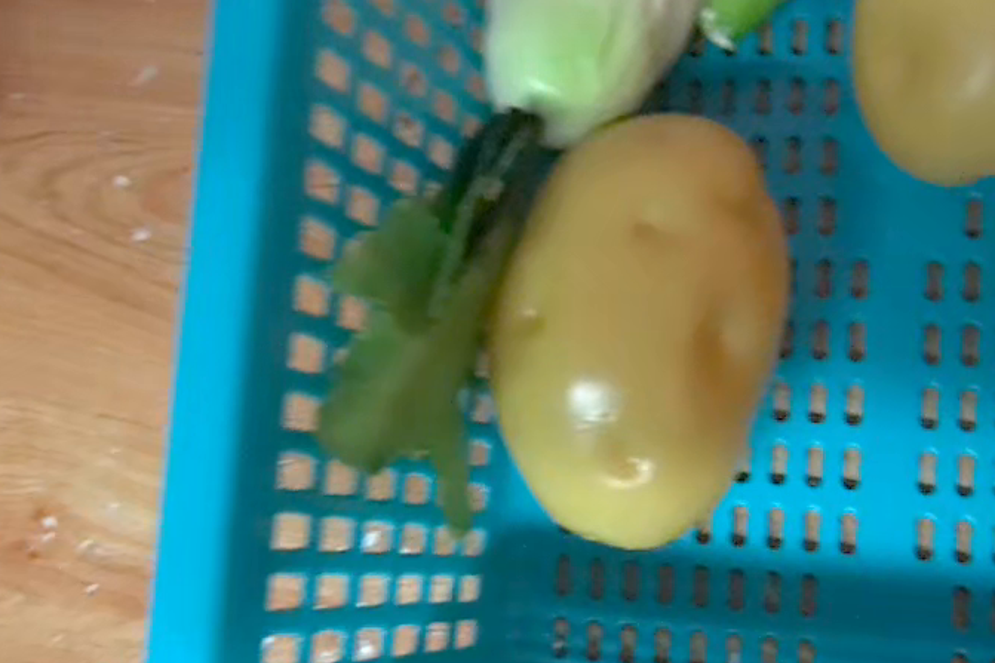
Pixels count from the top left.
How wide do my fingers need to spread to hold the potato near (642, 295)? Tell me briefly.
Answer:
6.2 cm or so.
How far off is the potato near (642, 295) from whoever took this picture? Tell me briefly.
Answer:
Maybe 21.4 cm.
